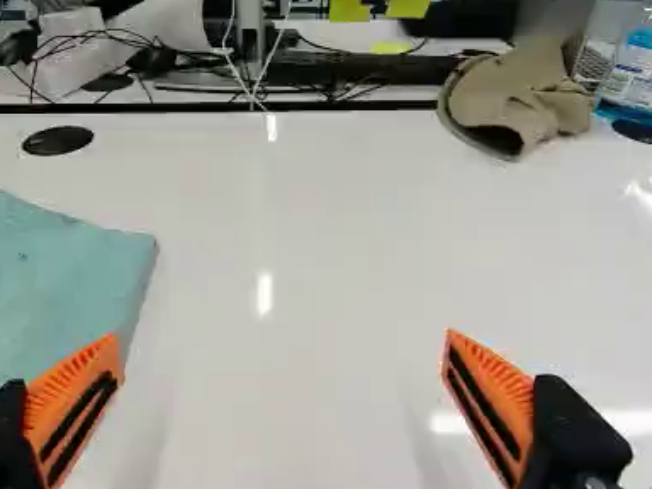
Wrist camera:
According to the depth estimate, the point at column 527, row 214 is 0.44 m from the camera.
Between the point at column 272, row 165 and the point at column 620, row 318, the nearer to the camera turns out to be the point at column 620, row 318.
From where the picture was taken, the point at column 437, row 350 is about 0.29 m away.
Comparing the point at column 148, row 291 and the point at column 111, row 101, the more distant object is the point at column 111, row 101.
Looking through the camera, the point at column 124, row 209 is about 0.39 m away.
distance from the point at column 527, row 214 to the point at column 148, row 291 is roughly 0.38 m
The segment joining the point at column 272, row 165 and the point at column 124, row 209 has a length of 0.18 m.
